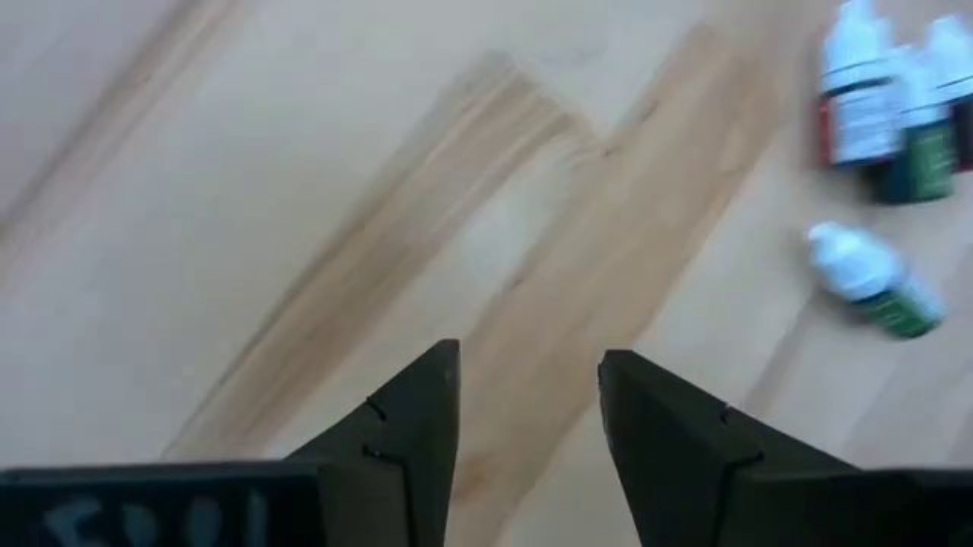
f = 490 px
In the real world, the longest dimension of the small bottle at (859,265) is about 49 millimeters.
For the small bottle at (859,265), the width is 20 millimeters.
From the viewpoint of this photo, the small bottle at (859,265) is 146 millimeters away.
